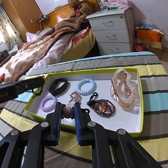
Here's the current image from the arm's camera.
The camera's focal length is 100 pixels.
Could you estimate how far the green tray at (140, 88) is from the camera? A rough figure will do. 18cm
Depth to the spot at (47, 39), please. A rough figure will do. 104cm
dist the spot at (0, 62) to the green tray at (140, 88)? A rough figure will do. 260cm
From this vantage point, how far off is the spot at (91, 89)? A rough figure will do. 24cm
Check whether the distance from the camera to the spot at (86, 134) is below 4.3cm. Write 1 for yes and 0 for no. 0
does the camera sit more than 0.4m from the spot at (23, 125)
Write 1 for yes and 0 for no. 0
